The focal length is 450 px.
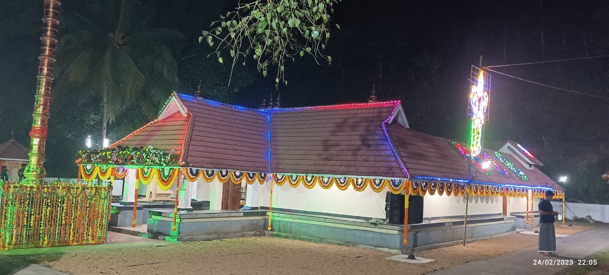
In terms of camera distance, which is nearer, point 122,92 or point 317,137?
point 317,137

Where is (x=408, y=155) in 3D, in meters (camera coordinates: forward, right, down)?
(15.93, 3.69, 0.64)

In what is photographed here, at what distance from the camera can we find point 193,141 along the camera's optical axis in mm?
15602

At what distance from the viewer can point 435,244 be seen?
16.4m

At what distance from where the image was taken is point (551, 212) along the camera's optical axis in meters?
14.4

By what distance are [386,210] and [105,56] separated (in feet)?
55.9

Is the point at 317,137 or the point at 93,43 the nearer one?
the point at 317,137

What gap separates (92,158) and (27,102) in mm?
17908

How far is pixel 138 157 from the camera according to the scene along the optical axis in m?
15.1

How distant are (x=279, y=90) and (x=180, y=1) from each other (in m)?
16.1

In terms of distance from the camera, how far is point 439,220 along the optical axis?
1809 cm

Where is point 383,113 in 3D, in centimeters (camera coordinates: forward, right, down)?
(1744, 306, -93)

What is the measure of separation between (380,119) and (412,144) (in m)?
1.56

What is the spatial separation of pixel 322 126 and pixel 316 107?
4.98ft

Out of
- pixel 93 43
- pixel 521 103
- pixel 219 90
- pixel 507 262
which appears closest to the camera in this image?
pixel 507 262

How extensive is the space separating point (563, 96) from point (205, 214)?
39263 mm

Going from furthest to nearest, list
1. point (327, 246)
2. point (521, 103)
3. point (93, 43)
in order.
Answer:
point (521, 103) > point (93, 43) > point (327, 246)

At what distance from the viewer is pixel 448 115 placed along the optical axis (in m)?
43.3

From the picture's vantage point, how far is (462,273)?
37.0ft

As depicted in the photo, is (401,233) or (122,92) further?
(122,92)

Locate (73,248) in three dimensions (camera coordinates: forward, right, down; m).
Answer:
(12.57, -6.47, 3.10)

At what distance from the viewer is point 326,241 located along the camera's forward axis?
641 inches

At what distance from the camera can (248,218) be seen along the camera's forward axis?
17.2 meters
